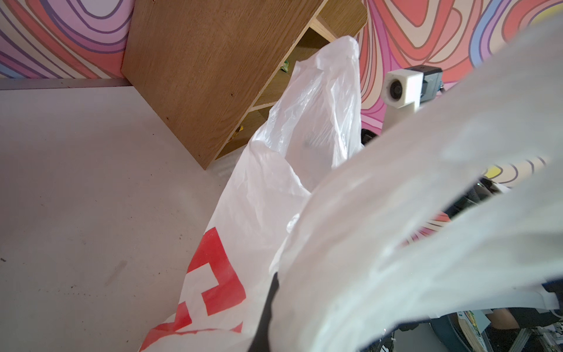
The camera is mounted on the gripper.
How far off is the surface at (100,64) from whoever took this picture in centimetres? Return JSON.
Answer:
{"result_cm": 38.1}
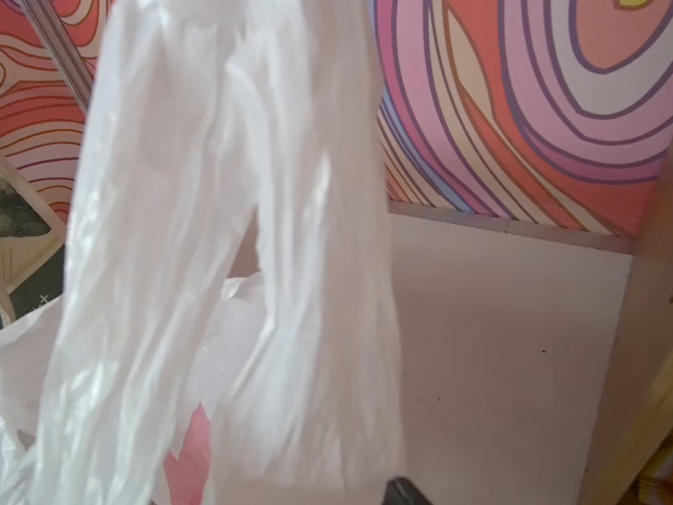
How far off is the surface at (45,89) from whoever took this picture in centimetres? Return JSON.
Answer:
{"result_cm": 63.9}
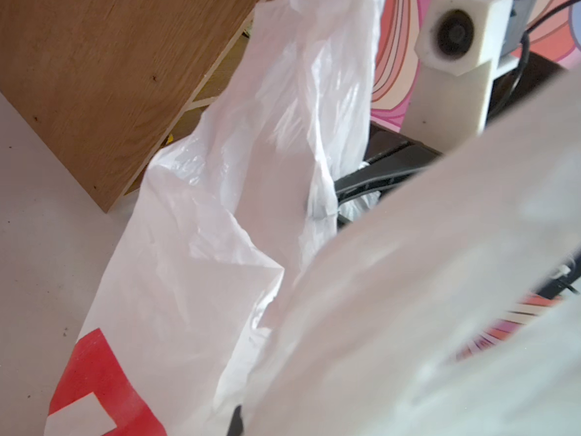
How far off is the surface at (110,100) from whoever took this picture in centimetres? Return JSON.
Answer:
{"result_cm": 32.0}
